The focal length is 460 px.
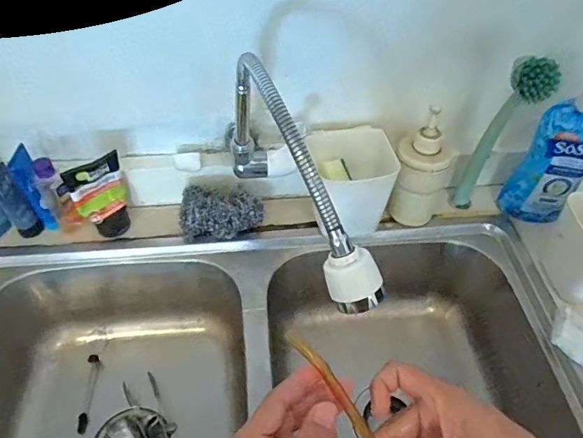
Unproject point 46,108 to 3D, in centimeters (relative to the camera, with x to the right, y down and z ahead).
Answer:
(-32.8, -14.7, 61.3)

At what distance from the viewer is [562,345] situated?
0.565 meters

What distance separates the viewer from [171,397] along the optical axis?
730 millimetres

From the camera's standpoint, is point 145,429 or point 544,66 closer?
point 544,66

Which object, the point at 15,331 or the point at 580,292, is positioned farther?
the point at 15,331

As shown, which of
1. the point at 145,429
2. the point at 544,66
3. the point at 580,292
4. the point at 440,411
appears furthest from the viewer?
the point at 145,429

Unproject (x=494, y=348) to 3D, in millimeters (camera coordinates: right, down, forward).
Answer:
(304, 194, 686)

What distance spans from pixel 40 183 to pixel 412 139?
49.8 cm

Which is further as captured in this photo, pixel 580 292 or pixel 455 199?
pixel 455 199

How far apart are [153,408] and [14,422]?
0.605 feet

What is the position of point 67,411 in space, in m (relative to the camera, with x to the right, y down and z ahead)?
(-0.331, 0.283, 0.676)

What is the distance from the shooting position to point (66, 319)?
0.714 m

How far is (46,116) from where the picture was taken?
0.616 meters

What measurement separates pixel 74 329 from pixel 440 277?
23.14 inches

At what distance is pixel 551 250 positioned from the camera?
0.619 meters

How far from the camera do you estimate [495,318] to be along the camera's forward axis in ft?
2.221

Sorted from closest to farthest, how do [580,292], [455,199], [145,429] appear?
1. [580,292]
2. [145,429]
3. [455,199]

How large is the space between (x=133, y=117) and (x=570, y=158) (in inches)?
23.25

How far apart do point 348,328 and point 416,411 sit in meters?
0.477

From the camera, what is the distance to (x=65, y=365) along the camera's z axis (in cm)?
70.2

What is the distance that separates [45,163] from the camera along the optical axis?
1.936 feet

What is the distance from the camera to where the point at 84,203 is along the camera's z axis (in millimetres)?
626

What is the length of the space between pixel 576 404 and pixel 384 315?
1.025 feet
